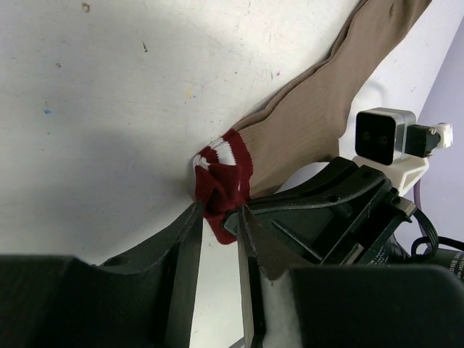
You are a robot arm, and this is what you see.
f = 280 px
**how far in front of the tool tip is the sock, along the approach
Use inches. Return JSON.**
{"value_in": 3.4}

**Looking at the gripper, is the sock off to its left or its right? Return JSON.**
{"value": "right"}

